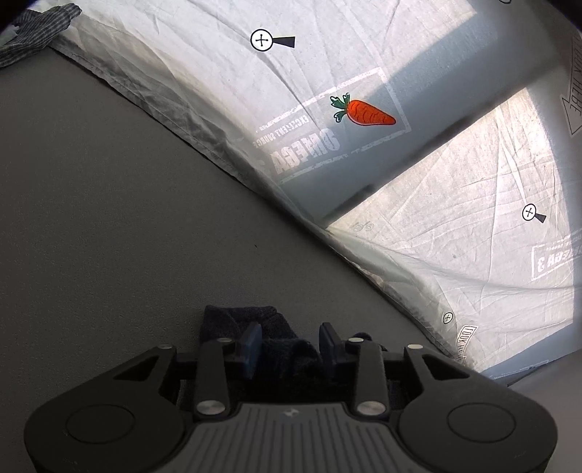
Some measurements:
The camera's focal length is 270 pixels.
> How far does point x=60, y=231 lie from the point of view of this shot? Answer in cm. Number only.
14.8
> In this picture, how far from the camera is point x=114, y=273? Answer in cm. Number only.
16.9
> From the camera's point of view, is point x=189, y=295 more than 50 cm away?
no
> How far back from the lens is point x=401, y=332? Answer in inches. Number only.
16.8
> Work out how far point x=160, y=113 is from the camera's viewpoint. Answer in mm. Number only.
270
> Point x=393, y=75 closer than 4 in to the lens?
no
